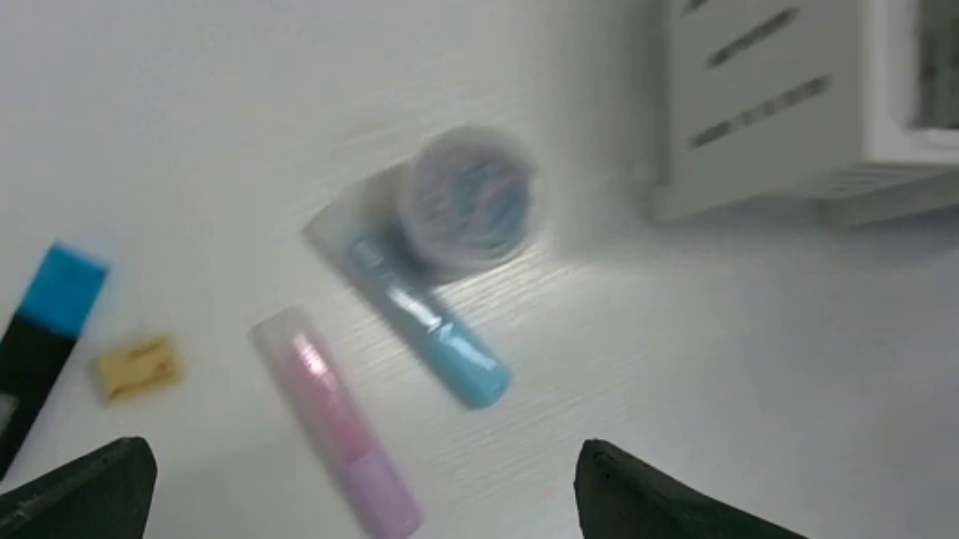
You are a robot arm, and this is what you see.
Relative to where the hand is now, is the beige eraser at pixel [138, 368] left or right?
I'm going with left.
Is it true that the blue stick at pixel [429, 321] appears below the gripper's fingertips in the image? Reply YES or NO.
NO.
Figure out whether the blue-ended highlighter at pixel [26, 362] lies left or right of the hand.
Left, no doubt.
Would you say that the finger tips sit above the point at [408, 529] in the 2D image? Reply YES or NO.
YES.
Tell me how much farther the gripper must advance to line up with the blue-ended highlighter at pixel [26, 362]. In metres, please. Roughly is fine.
The blue-ended highlighter at pixel [26, 362]: 0.11m.
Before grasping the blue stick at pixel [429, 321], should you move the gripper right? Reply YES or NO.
YES.
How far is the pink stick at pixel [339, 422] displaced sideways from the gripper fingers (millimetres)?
It comes to 16mm left.
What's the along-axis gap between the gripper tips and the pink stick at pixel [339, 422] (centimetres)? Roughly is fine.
Approximately 10cm.
